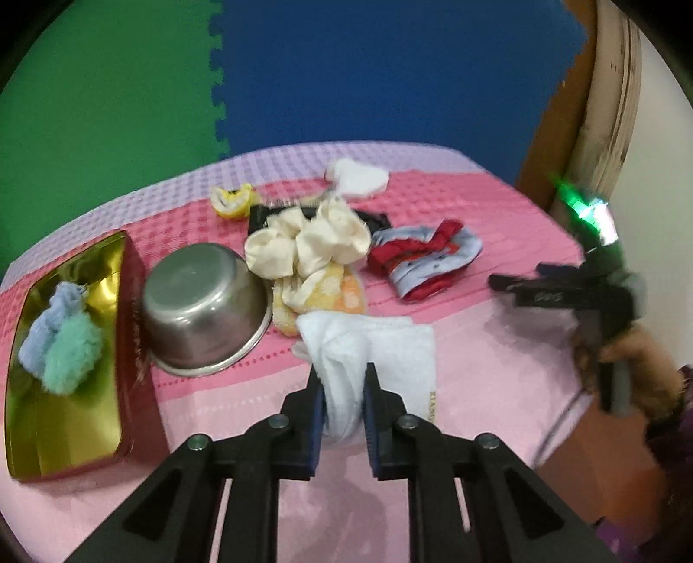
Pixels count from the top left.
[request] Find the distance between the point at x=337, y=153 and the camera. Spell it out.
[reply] Four hundred fifty-seven millimetres
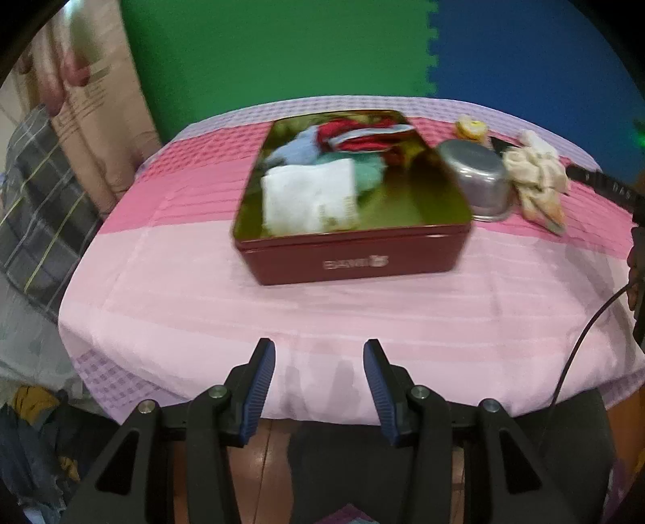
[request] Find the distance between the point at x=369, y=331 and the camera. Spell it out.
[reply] One hundred sixty-four millimetres
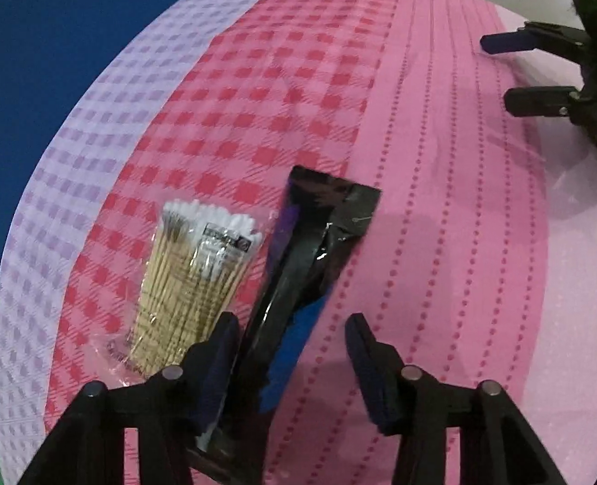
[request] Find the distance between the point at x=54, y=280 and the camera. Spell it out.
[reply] One hundred fifty-seven millimetres
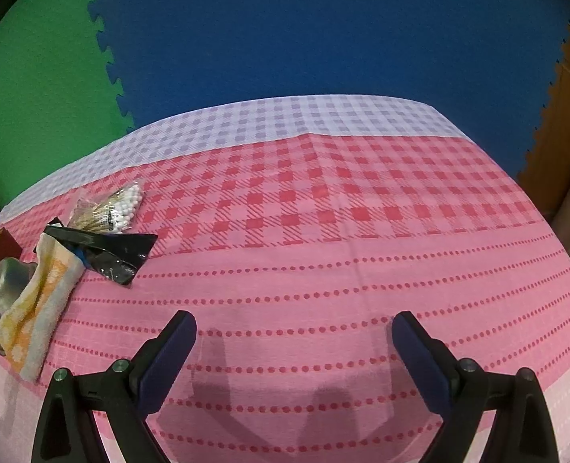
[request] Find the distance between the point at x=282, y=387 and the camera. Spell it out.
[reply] Ninety-nine millimetres
